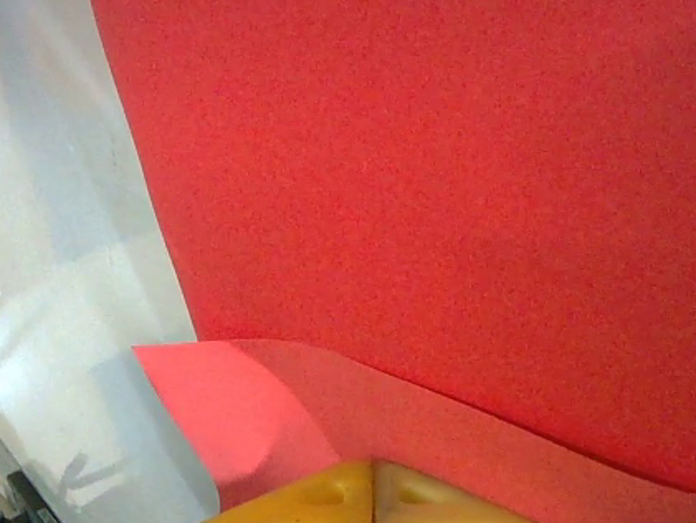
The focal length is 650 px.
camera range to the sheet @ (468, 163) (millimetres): 64
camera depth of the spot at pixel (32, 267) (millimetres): 225
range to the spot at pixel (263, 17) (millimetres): 80
